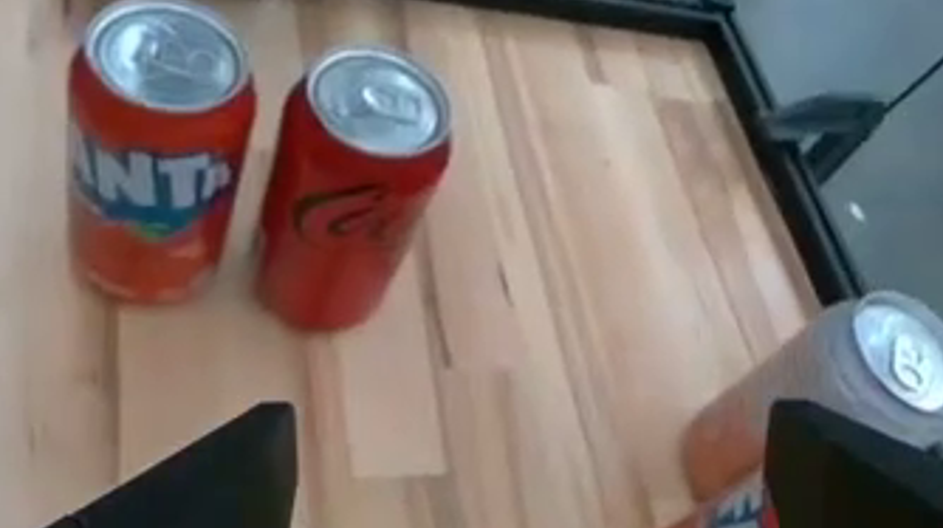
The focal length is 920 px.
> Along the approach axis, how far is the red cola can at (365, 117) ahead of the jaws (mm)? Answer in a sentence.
Projected onto the approach axis, the distance from the fingertips to the red cola can at (365, 117) comes to 233 mm.
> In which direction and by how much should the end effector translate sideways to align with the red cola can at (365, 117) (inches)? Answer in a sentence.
Measured left/right from the fingertips, the red cola can at (365, 117) sits 1.7 in to the left.
